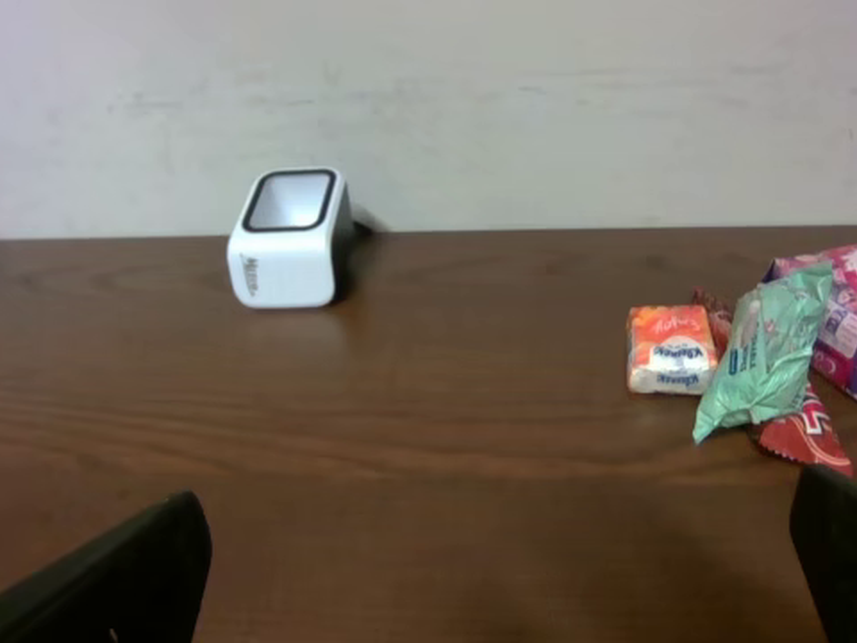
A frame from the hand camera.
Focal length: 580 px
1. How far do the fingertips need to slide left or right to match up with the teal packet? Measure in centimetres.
The left/right gap between the gripper fingers and the teal packet measures 14.7 centimeters to the right.
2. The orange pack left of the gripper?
No
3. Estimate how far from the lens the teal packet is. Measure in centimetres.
The depth of the teal packet is 31.2 centimeters.
